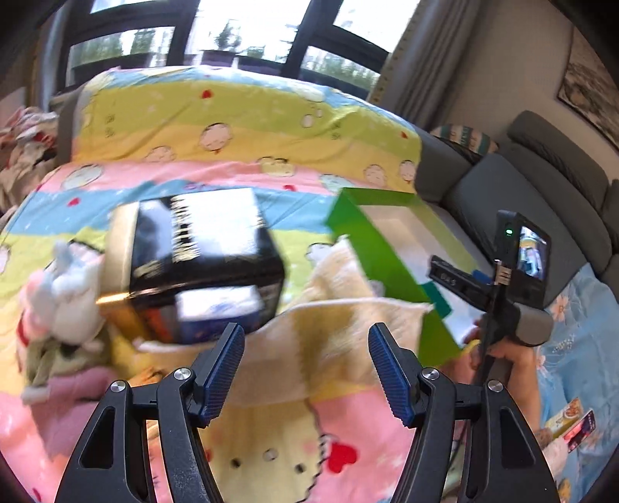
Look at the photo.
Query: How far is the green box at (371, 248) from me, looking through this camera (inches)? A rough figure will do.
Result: 12 in
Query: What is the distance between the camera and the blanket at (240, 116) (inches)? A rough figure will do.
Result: 18 in
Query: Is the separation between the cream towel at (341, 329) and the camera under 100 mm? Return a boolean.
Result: false
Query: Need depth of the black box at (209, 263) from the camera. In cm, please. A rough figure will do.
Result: 16 cm
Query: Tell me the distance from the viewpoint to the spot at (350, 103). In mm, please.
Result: 548 mm
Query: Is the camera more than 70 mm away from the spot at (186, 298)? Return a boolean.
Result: true
